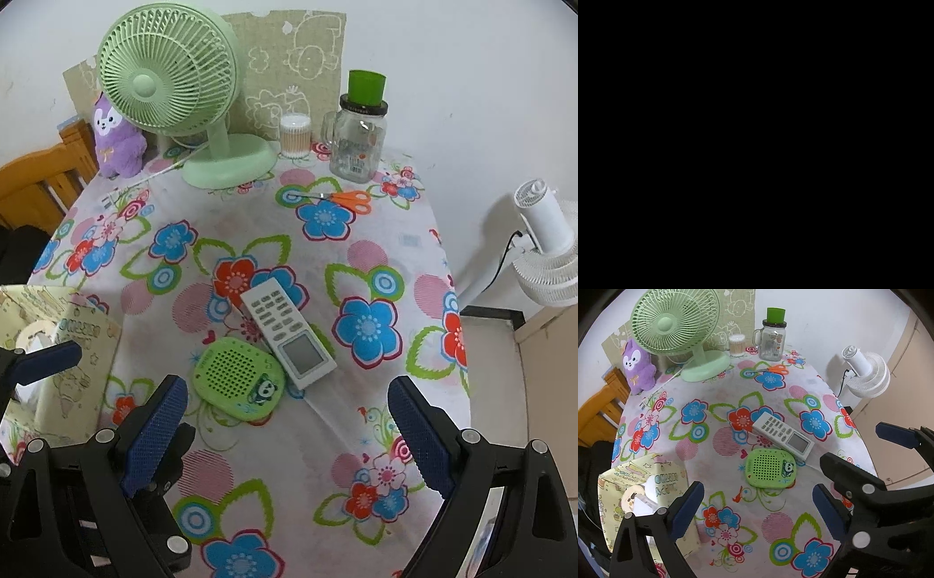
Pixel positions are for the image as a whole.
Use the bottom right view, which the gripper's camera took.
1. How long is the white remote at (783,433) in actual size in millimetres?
122
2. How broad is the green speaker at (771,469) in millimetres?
93
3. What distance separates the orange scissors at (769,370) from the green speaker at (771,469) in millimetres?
295
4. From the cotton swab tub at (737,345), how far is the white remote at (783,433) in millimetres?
342
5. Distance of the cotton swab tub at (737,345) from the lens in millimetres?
361
